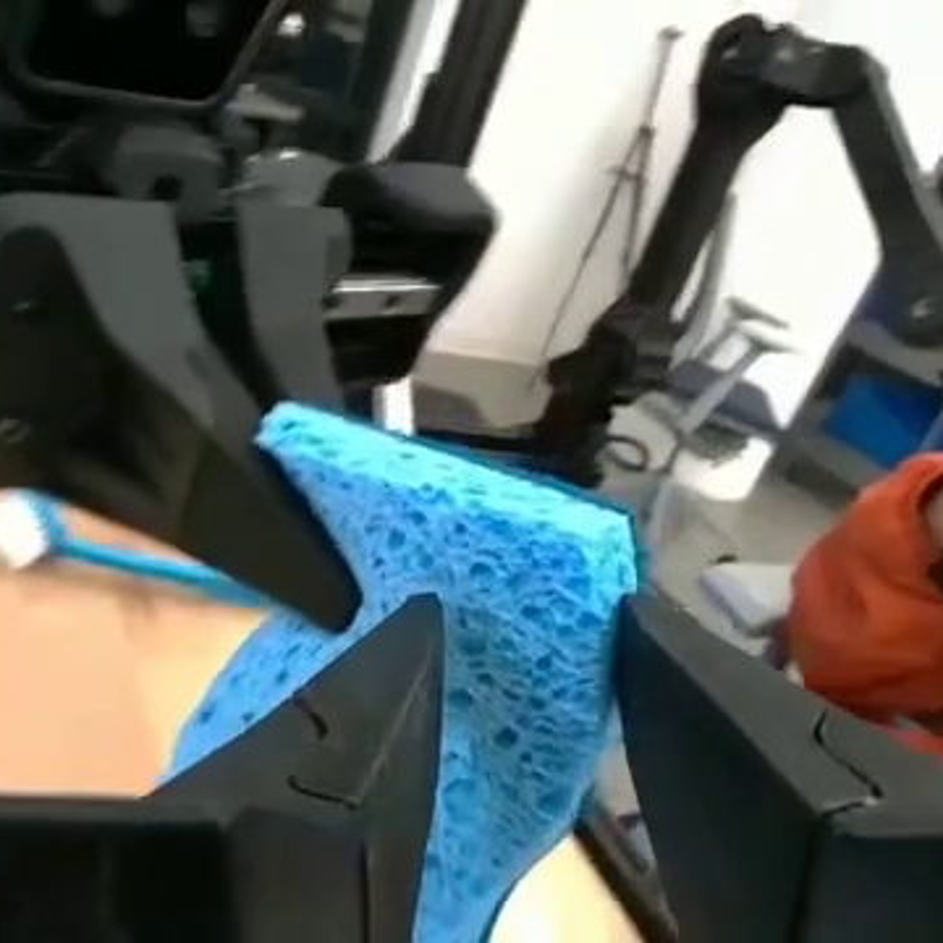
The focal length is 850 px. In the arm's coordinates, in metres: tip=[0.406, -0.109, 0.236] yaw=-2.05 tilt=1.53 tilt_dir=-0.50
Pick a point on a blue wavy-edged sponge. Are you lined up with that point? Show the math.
Blue wavy-edged sponge: pixel (454, 527)
Spot straight below the gripper: (512, 629)
Offset right in the image ≈ -0.010 m
Offset up in the image ≈ 0.010 m
Image right, in the arm's axes = (cos(yaw), sin(yaw)) = (cos(-2.05), sin(-2.05)) = (-0.461, -0.887)
Image up, in the arm's axes = (-sin(yaw), cos(yaw)) = (0.887, -0.461)
Move = offset right · image right + offset up · image up = -0.010 · (-0.461, -0.887) + 0.010 · (0.887, -0.461) = (0.013, 0.004) m
Target = tip + move = (0.406, -0.109) + (0.013, 0.004) = (0.419, -0.105) m
Length of the move = √(0.013² + 0.004²) = 0.014 m
Lined up (within 0.02 m)? 0.014 < 0.02, so yes
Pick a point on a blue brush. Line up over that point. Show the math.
Blue brush: pixel (17, 522)
Spot straight below the gripper: (512, 629)
Offset right in the image ≈ -0.179 m
Offset up in the image ≈ 0.321 m
Image right, in the arm's axes = (cos(yaw), sin(yaw)) = (cos(-2.05), sin(-2.05)) = (-0.461, -0.887)
Image up, in the arm's axes = (-sin(yaw), cos(yaw)) = (0.887, -0.461)
Move = offset right · image right + offset up · image up = -0.179 · (-0.461, -0.887) + 0.321 · (0.887, -0.461) = (0.367, 0.011) m
Target = tip + move = (0.406, -0.109) + (0.367, 0.011) = (0.773, -0.098) m
Length of the move = √(0.367² + 0.011²) = 0.367 m
Lined up before the move (within 0.02 m)? 0.367 ≥ 0.02, so no
